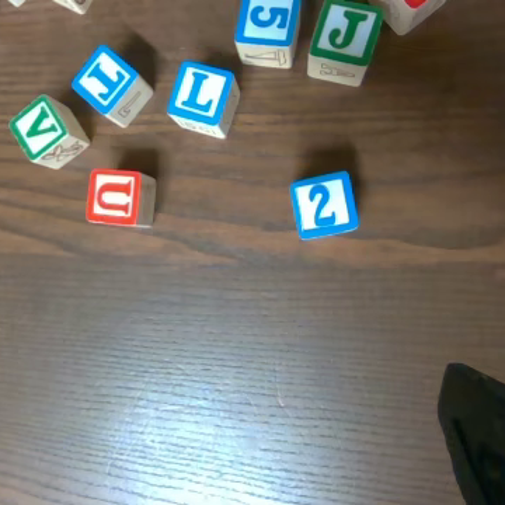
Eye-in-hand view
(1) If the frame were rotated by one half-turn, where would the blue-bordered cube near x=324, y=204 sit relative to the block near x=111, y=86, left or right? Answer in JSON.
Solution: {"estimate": "left"}
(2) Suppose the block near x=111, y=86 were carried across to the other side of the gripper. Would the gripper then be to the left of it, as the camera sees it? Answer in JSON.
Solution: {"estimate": "yes"}
